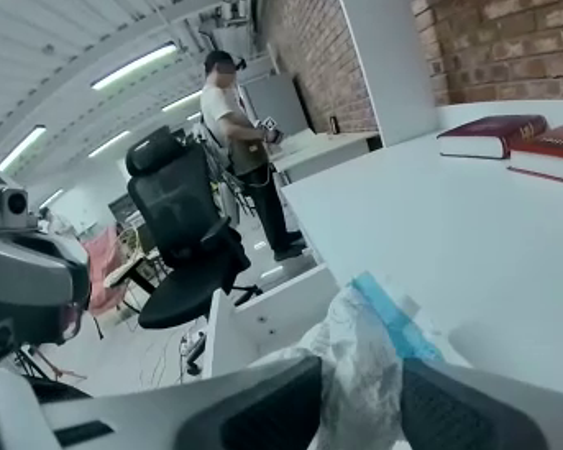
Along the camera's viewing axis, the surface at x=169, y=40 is three hundred centimetres out.
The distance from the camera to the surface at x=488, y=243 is eighteen centimetres.
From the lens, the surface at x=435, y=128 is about seventy-two centimetres away.
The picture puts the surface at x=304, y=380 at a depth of nine centimetres.
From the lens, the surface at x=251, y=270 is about two hundred ten centimetres away.
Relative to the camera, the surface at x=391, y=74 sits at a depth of sixty-six centimetres.
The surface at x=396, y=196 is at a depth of thirty-seven centimetres.
